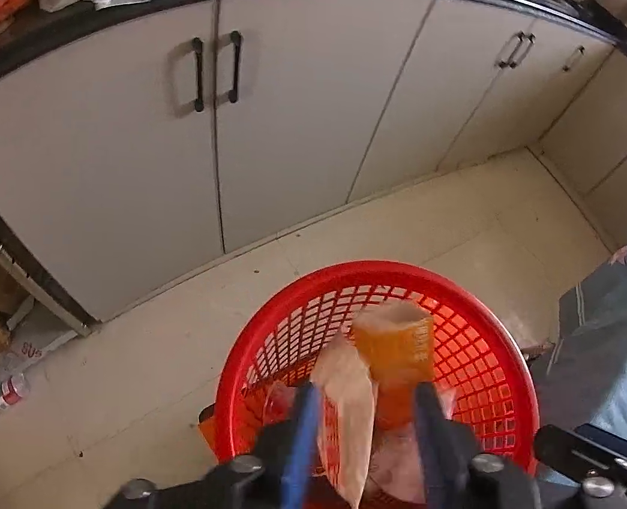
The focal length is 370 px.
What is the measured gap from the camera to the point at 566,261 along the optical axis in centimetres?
123.9

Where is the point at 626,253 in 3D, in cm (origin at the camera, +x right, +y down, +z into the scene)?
(61.4, -2.2, 54.1)

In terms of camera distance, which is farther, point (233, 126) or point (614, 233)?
point (614, 233)

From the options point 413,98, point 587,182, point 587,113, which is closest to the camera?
point 413,98

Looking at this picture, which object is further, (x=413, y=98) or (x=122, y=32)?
(x=413, y=98)

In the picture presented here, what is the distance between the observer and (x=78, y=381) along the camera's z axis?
2.607 feet

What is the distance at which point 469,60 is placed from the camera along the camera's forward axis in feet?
2.45

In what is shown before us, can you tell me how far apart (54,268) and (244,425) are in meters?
0.63

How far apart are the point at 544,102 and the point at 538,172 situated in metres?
0.42

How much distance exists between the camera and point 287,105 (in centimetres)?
63.2

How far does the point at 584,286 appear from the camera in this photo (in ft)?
2.12

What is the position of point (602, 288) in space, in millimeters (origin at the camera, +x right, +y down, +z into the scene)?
(570, 53, 570)

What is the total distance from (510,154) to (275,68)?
1.36 meters

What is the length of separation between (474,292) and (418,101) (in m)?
0.63

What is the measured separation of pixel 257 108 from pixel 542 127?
139.1 cm

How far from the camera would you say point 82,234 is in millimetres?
589

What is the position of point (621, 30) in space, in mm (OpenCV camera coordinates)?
(1147, -965, 873)

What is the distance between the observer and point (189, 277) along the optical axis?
3.191 ft

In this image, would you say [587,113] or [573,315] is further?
[587,113]

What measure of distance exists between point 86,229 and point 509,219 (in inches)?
53.72

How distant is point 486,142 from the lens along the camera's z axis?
1248 mm

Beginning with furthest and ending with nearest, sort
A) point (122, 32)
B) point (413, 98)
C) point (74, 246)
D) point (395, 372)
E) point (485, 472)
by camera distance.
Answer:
point (413, 98) → point (74, 246) → point (122, 32) → point (395, 372) → point (485, 472)

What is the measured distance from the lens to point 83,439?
2.374 feet
